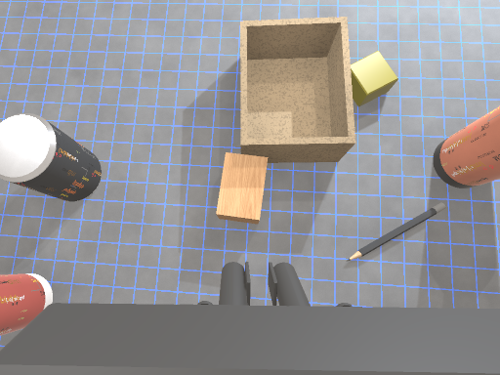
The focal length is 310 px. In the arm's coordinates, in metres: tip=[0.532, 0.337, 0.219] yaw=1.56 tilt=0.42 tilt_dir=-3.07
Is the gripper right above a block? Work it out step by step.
Block: at (241, 187)
Where the gripper would land: (249, 265)
Error right in the picture ≈ -0.009 m
Error up in the picture ≈ 0.089 m
Picture right, in the arm's axes = (cos(yaw), sin(yaw)) = (cos(1.56), sin(1.56)) = (0.011, 1.000)
Picture up, in the arm's axes = (-sin(yaw), cos(yaw)) = (-1.000, 0.011)
Move = error right · picture right + error up · picture up = -0.009 · (0.011, 1.000) + 0.089 · (-1.000, 0.011) = (-0.089, -0.008) m
New position = tip + move = (0.532, 0.337) + (-0.089, -0.008) = (0.443, 0.329) m
Distance to move = √((-0.089)² + (-0.008)²) = 0.089 m
Lined up (within 0.02 m)? 0.089 ≥ 0.02, so no
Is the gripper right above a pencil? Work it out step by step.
Pencil: at (398, 230)
Where the gripper would land: (249, 265)
Error right in the picture ≈ 0.180 m
Error up in the picture ≈ 0.042 m
Picture right, in the arm's axes = (cos(yaw), sin(yaw)) = (cos(1.56), sin(1.56)) = (0.011, 1.000)
Picture up, in the arm's axes = (-sin(yaw), cos(yaw)) = (-1.000, 0.011)
Move = error right · picture right + error up · picture up = 0.180 · (0.011, 1.000) + 0.042 · (-1.000, 0.011) = (-0.040, 0.180) m
New position = tip + move = (0.532, 0.337) + (-0.040, 0.180) = (0.492, 0.517) m
Distance to move = √((-0.040)² + 0.180²) = 0.184 m
Lined up (within 0.02 m)? 0.184 ≥ 0.02, so no
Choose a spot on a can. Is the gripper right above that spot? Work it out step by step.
Can: at (42, 158)
Where the gripper would land: (249, 265)
Error right in the picture ≈ -0.205 m
Error up in the picture ≈ 0.104 m
Picture right, in the arm's axes = (cos(yaw), sin(yaw)) = (cos(1.56), sin(1.56)) = (0.011, 1.000)
Picture up, in the arm's axes = (-sin(yaw), cos(yaw)) = (-1.000, 0.011)
Move = error right · picture right + error up · picture up = -0.205 · (0.011, 1.000) + 0.104 · (-1.000, 0.011) = (-0.106, -0.204) m
New position = tip + move = (0.532, 0.337) + (-0.106, -0.204) = (0.426, 0.133) m
Distance to move = √((-0.106)² + (-0.204)²) = 0.230 m
Lined up (within 0.02 m)? 0.230 ≥ 0.02, so no
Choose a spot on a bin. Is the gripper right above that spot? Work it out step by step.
Bin: at (296, 90)
Where the gripper would land: (249, 265)
Error right in the picture ≈ 0.064 m
Error up in the picture ≈ 0.233 m
Picture right, in the arm's axes = (cos(yaw), sin(yaw)) = (cos(1.56), sin(1.56)) = (0.011, 1.000)
Picture up, in the arm's axes = (-sin(yaw), cos(yaw)) = (-1.000, 0.011)
Move = error right · picture right + error up · picture up = 0.064 · (0.011, 1.000) + 0.233 · (-1.000, 0.011) = (-0.232, 0.067) m
New position = tip + move = (0.532, 0.337) + (-0.232, 0.067) = (0.300, 0.404) m
Distance to move = √((-0.232)² + 0.067²) = 0.241 m
Lined up (within 0.02 m)? 0.241 ≥ 0.02, so no
